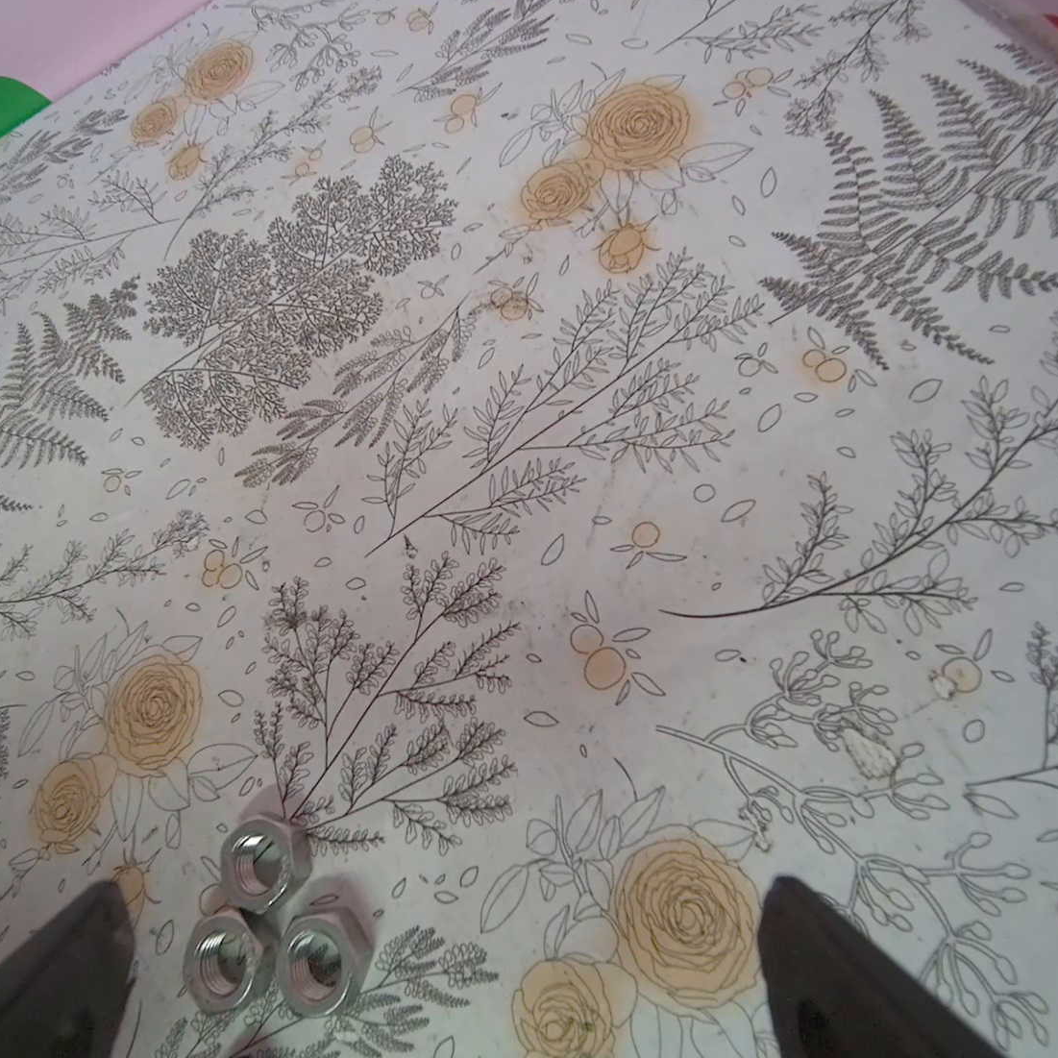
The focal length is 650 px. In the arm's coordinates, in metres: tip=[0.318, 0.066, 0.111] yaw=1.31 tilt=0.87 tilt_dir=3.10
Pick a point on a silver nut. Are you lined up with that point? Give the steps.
Silver nut: pixel (325, 952)
Where the gripper would land if lowered vertically: (535, 881)
Error right in the picture ≈ -0.061 m
Error up in the picture ≈ -0.018 m
Picture right, in the arm's axes = (cos(yaw), sin(yaw)) = (cos(1.31), sin(1.31)) = (0.258, 0.966)
Picture up, in the arm's axes = (-sin(yaw), cos(yaw)) = (-0.966, 0.258)
Move = error right · picture right + error up · picture up = -0.061 · (0.258, 0.966) + (-0.018) · (-0.966, 0.258) = (0.002, -0.064) m
Target = tip + move = (0.318, 0.066) + (0.002, -0.064) = (0.320, 0.002) m
Length of the move = √(0.002² + (-0.064)²) = 0.064 m
Lined up (within 0.02 m)? 0.064 ≥ 0.02, so no
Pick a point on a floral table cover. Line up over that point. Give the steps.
Floral table cover: pixel (620, 448)
Where the gripper would land if lowered vertically: (535, 881)
Error right in the picture ≈ 0.035 m
Error up in the picture ≈ 0.127 m
Picture right, in the arm's axes = (cos(yaw), sin(yaw)) = (cos(1.31), sin(1.31)) = (0.258, 0.966)
Picture up, in the arm's axes = (-sin(yaw), cos(yaw)) = (-0.966, 0.258)
Move = error right · picture right + error up · picture up = 0.035 · (0.258, 0.966) + 0.127 · (-0.966, 0.258) = (-0.114, 0.067) m
Target = tip + move = (0.318, 0.066) + (-0.114, 0.067) = (0.204, 0.133) m
Length of the move = √((-0.114)² + 0.067²) = 0.132 m
Lined up to begin with (within 0.02 m)? 0.132 ≥ 0.02, so no
